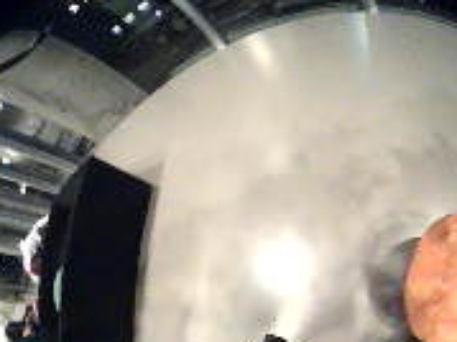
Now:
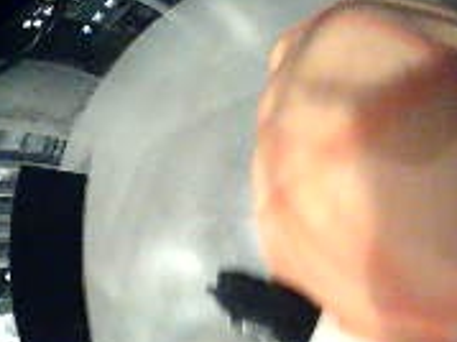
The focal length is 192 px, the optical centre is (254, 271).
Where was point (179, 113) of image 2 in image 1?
[301, 169]
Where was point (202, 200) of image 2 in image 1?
[331, 244]
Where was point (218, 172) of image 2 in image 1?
[344, 228]
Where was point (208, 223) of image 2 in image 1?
[335, 260]
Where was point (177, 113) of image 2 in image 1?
[298, 168]
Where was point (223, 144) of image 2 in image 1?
[347, 210]
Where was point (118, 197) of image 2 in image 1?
[222, 219]
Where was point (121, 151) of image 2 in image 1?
[220, 177]
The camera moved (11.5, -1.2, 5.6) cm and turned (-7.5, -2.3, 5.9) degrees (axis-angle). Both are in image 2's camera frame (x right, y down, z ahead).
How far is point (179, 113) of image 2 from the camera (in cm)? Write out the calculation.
Match in image 1: (301, 169)
Lens distortion: too large to triangulate
Depth by eye ~ 13.3 cm
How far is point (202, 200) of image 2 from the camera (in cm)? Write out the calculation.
Match in image 1: (331, 244)
Lens distortion: small
With the camera's turn undone = (331, 244) rotated by (7.5, 2.3, -5.9) degrees = (338, 208)
Shift in x = 338 - 202 = 136 px
Pixels from centre = 338 - 254 = 84 px
Depth = (focal length * move right - pixels from centre * move ahead) / shift = (192 * 11.5 - 84 * 5.6) / 136 = (2208 - 470.4) / 136 = 1737.6 / 136 = 12.8 cm
